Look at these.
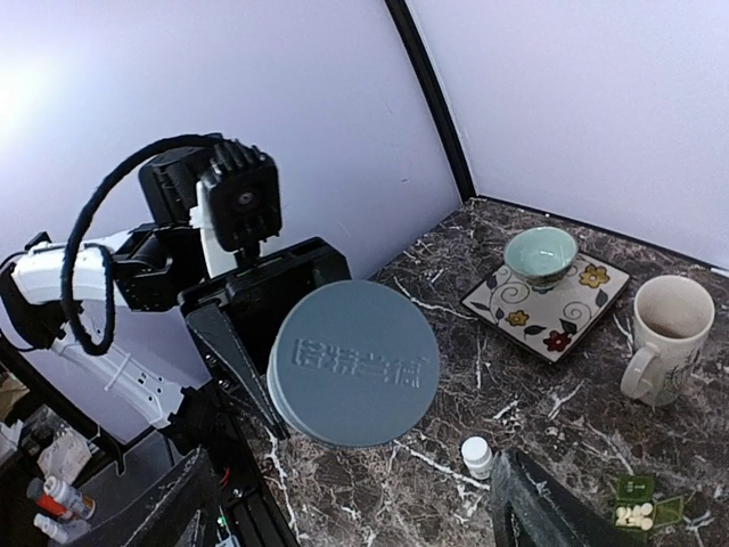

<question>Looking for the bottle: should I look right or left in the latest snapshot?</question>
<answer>left</answer>
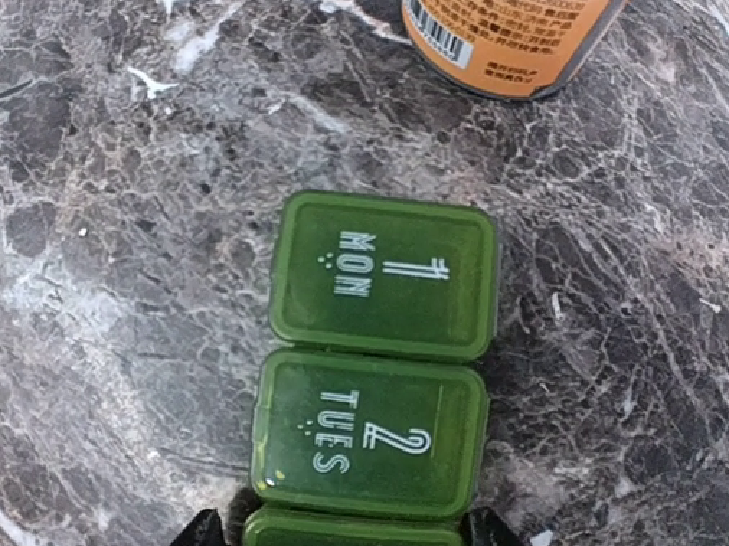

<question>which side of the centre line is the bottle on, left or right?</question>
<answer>right</answer>
